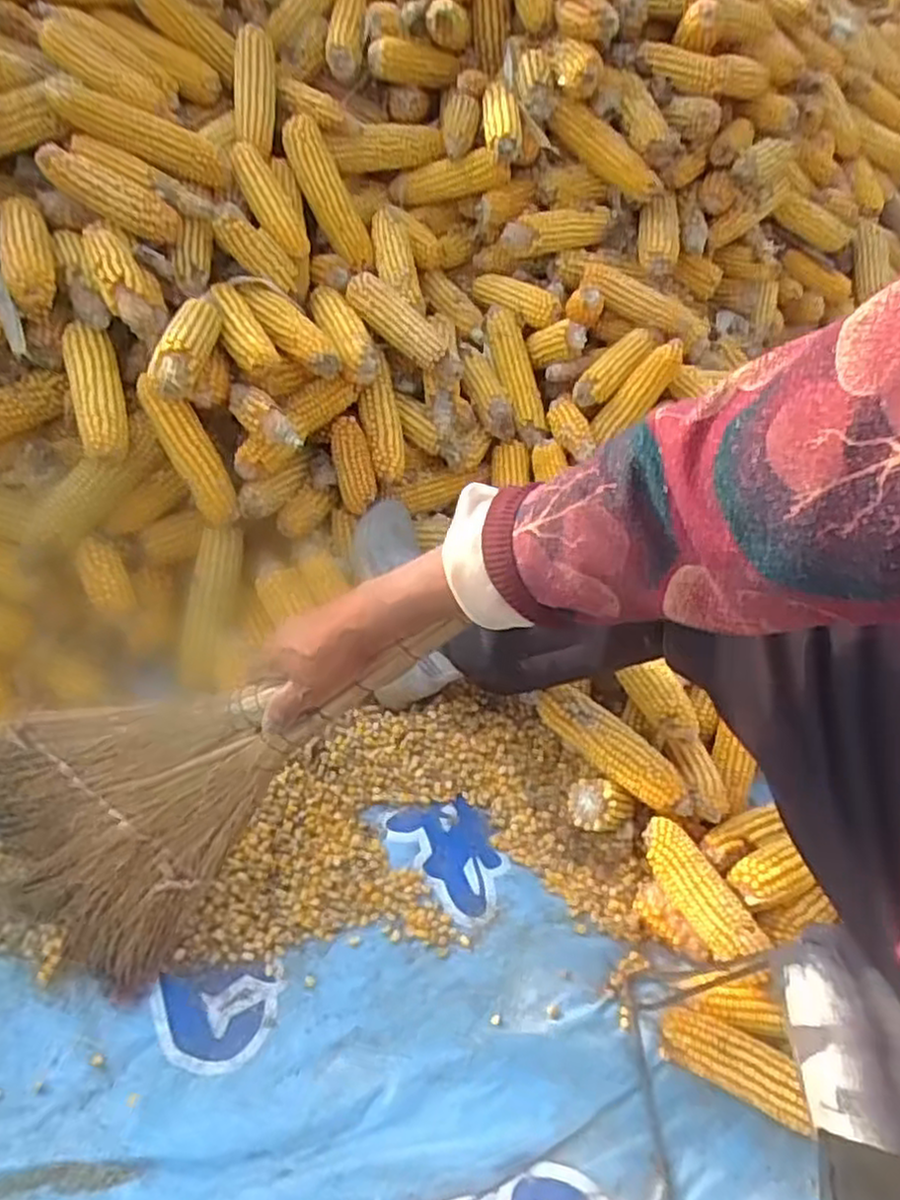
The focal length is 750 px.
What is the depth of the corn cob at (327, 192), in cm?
85.8
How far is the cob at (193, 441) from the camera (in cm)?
74.5
